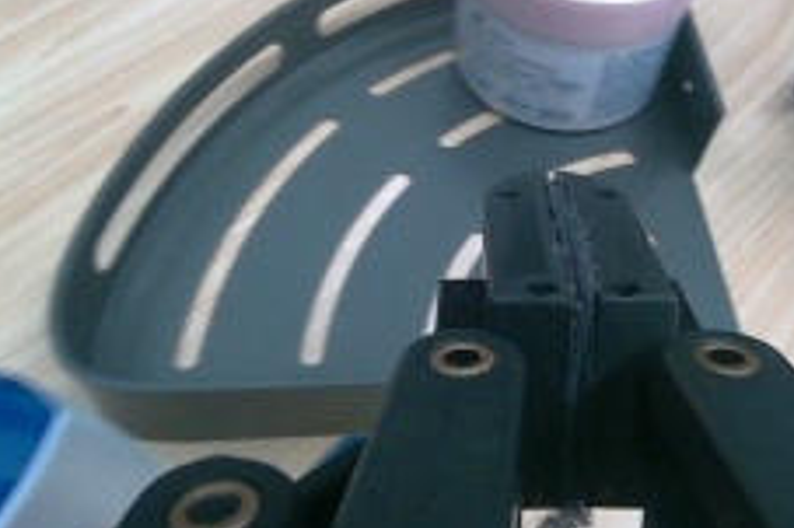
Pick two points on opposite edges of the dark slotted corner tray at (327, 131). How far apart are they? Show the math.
Real span ≈ 23.7 cm
Edge pixels: (62, 278), (715, 96)
Span in pixels = √((715 − 62)² + (278 − 96)²) = 678 px
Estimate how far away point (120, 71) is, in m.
0.320
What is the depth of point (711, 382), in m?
0.072
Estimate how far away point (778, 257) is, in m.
0.297
